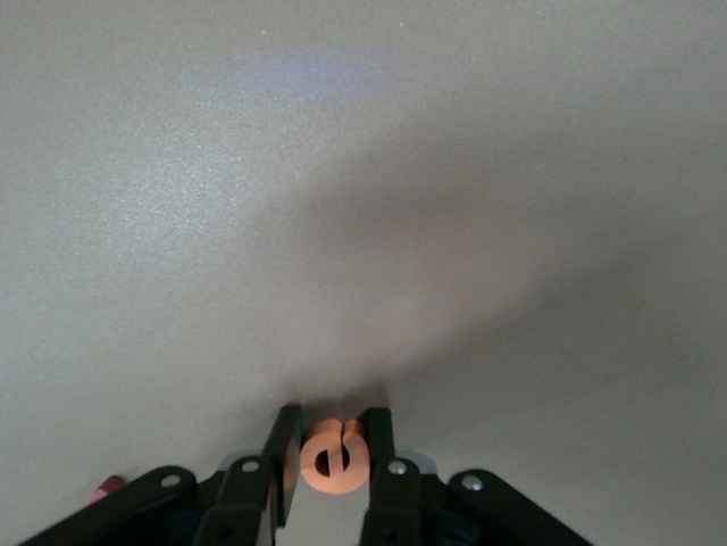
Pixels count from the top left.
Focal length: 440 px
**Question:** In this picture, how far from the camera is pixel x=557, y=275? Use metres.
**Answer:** Around 0.146 metres.

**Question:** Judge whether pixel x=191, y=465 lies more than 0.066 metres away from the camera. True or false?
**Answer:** True.

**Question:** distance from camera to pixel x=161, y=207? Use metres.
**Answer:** Around 0.145 metres.

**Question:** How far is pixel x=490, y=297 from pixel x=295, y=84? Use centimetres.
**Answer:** Around 9.3 centimetres.

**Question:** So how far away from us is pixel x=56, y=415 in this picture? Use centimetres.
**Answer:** Around 16.1 centimetres.

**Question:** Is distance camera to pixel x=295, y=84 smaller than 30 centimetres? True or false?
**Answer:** True.

